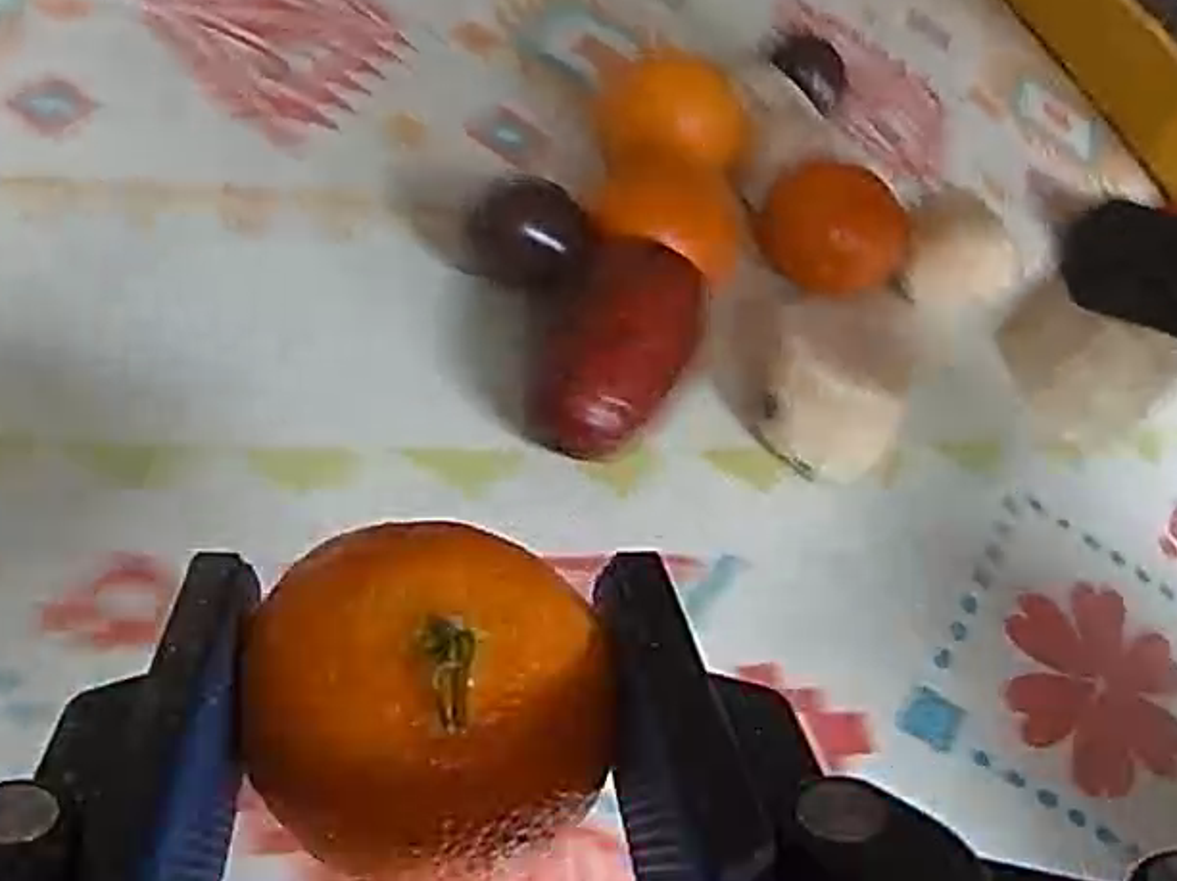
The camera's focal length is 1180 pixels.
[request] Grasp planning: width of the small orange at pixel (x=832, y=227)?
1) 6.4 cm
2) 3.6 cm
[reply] 2
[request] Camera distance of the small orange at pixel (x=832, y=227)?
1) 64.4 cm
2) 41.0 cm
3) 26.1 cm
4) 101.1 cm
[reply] 3
